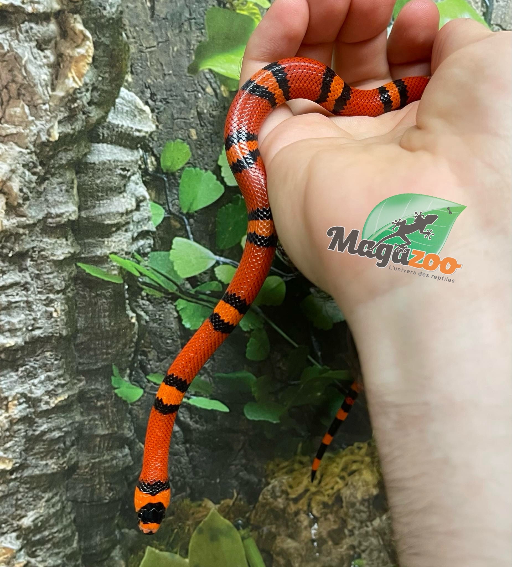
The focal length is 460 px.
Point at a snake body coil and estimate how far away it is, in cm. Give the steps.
Position in the image: (257, 241)
Opposite edges: (141, 526), (321, 64)
Size in pixels = √((321 - 141)² + (526 - 64)²) = 496 px
True size ≈ 17.5 cm
Depth = focal length · true size / size in pixels = 460 · 17.5 / 496 = 16.2 cm
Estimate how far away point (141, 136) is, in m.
0.170
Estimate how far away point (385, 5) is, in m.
0.149
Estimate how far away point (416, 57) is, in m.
0.165
